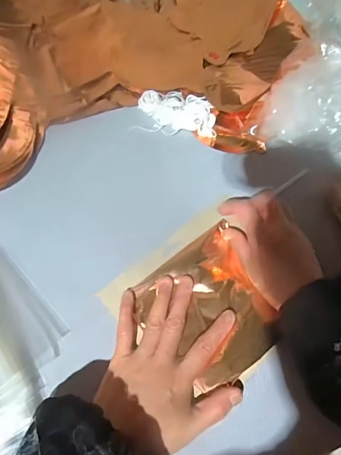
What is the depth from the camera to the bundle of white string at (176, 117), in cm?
50.0
